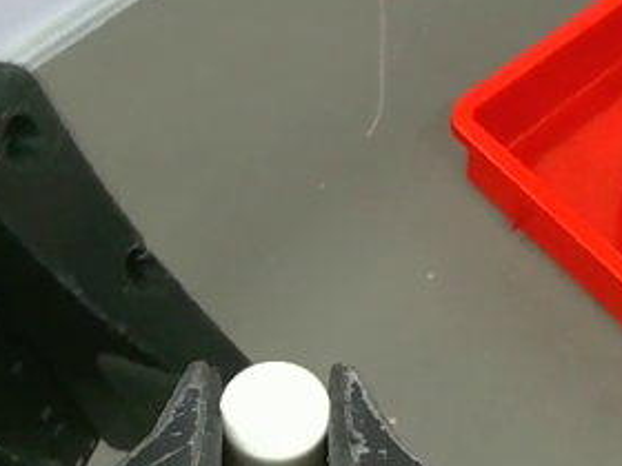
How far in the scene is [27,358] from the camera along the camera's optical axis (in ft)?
0.543

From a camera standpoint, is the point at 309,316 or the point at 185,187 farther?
the point at 185,187

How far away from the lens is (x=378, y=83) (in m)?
0.685

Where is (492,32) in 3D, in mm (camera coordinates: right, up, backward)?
(146, 161, -707)

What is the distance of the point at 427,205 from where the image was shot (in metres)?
0.631

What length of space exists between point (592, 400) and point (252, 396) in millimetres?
483

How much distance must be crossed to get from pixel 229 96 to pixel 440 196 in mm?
184

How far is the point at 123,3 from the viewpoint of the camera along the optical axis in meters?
0.739

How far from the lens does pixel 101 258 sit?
147 mm

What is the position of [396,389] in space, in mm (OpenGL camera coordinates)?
(56, -102, -565)

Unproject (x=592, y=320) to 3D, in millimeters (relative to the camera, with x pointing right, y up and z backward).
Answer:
(189, -59, -583)

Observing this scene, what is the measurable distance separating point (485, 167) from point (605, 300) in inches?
4.69

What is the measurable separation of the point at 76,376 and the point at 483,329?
0.444 metres

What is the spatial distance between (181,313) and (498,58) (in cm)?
58.4

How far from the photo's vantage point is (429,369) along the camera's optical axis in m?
0.571

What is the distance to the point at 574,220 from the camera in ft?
1.751

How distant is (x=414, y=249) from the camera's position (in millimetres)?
613

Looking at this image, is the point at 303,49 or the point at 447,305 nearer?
the point at 447,305

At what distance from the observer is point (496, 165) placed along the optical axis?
55.8cm

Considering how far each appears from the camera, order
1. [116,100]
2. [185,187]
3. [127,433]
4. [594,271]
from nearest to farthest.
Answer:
1. [127,433]
2. [594,271]
3. [185,187]
4. [116,100]

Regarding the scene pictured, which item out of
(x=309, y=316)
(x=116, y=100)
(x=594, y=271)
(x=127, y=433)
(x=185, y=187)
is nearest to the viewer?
(x=127, y=433)

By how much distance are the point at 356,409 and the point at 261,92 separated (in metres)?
0.585
